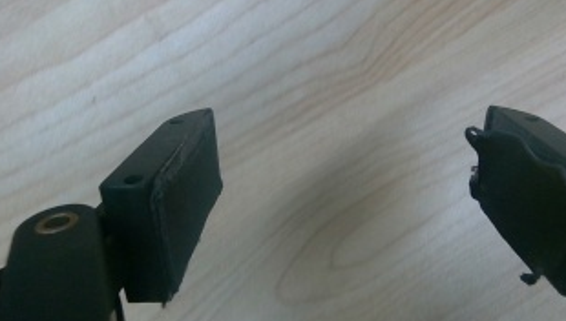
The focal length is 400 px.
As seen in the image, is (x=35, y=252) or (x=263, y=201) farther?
(x=263, y=201)

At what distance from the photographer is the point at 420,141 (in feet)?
0.442

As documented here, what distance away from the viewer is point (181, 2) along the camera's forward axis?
14.4 centimetres

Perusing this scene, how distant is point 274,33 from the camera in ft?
0.461

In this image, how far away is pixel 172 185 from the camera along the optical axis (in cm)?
8.2

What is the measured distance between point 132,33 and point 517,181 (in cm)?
13.3

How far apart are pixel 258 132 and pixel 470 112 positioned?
75 mm

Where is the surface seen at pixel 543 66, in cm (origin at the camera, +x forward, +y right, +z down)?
(13.1, 9.3, -3.4)

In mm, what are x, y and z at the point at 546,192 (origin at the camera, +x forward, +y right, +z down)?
(76, 54, 7)

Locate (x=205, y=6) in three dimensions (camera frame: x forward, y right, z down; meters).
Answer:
(0.143, -0.028, -0.056)

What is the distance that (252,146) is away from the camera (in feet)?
0.460

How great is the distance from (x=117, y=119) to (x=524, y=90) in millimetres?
145

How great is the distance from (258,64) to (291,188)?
45 mm

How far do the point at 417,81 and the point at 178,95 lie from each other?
0.279 ft

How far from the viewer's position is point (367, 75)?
0.137m

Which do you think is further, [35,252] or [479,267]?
[479,267]

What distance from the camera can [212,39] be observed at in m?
0.143

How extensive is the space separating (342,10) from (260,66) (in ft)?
0.118

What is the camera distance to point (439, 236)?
134 millimetres

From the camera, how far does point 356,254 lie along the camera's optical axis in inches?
5.36

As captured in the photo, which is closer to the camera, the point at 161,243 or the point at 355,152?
the point at 161,243
